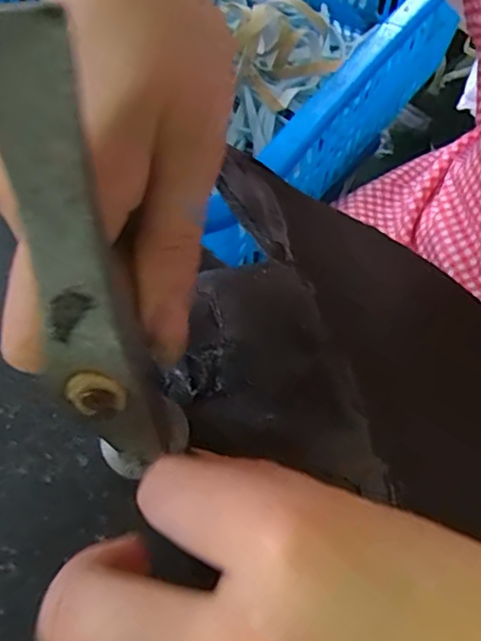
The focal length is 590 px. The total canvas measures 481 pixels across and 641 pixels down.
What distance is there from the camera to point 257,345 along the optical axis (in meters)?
0.22

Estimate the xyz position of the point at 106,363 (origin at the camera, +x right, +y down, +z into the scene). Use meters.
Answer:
(-0.030, 0.010, 0.132)

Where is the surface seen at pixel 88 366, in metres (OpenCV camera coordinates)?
(-0.034, 0.010, 0.133)

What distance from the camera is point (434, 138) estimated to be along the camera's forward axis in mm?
1297

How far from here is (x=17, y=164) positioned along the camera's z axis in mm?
112

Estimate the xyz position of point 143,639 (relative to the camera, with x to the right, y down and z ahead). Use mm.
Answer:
(-19, 61, 114)

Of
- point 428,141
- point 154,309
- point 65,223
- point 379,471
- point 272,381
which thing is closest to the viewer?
point 65,223

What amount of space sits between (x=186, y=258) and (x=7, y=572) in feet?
0.38

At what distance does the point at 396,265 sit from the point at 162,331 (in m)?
0.15

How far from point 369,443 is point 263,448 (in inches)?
1.36

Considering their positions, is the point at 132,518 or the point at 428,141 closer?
the point at 132,518

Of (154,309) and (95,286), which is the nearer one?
(95,286)

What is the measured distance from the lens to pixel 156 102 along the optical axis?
5.78 inches

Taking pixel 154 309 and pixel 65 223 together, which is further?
pixel 154 309

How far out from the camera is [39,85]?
10.5 centimetres

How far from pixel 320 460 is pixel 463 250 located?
7.86 inches

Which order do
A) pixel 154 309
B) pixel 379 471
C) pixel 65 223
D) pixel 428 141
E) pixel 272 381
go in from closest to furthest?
1. pixel 65 223
2. pixel 154 309
3. pixel 379 471
4. pixel 272 381
5. pixel 428 141

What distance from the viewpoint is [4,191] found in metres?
0.16

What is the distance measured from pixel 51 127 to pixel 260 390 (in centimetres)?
12.5

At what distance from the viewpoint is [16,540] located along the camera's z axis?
0.19 meters

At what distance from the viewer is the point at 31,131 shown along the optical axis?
0.355ft

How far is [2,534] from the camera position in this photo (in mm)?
192
